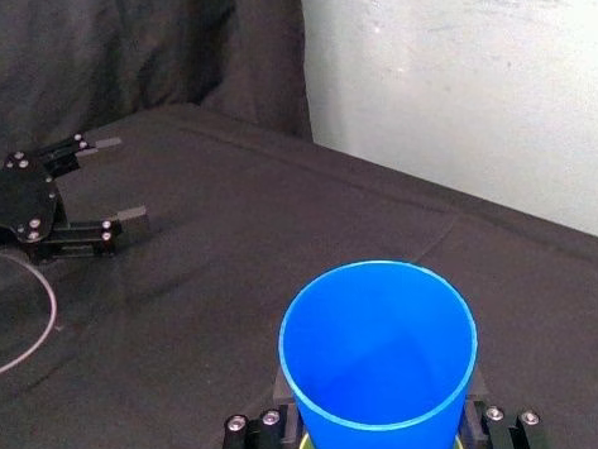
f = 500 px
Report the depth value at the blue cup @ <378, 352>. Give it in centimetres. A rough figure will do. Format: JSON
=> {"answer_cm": 18}
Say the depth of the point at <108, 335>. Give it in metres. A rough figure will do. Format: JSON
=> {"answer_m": 0.41}
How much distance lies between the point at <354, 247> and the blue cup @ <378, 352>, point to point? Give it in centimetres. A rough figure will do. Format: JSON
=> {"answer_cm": 27}
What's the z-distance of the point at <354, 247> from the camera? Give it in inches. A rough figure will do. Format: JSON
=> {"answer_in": 18}
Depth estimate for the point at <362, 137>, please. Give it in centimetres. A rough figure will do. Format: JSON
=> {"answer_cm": 98}
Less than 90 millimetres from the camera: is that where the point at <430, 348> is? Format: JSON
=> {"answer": false}
